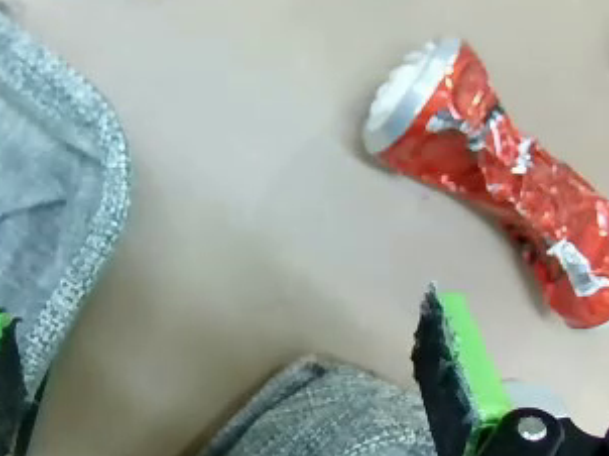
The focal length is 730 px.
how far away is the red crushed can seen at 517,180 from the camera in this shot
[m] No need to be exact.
0.25 metres
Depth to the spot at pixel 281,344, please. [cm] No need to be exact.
27 centimetres
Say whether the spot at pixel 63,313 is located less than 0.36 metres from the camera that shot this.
yes
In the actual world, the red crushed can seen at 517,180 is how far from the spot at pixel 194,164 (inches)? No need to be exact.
4 inches
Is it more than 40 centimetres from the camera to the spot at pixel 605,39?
no
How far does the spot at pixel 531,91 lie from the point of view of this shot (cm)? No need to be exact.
30 centimetres
